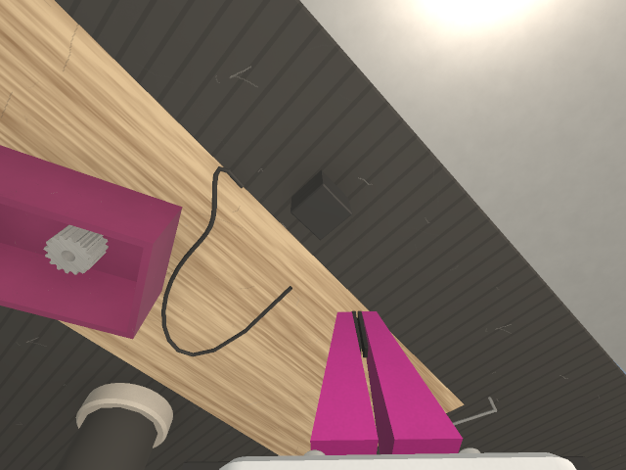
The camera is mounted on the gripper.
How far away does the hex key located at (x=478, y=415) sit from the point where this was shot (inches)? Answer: 14.8
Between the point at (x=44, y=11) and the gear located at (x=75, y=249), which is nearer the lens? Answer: point at (x=44, y=11)
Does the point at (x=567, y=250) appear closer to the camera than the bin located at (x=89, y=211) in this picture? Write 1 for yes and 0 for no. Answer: 0
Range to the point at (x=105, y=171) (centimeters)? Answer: 23.7
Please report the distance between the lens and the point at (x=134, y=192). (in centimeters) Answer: 24.2
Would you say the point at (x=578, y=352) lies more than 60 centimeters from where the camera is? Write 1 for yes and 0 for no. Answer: 0
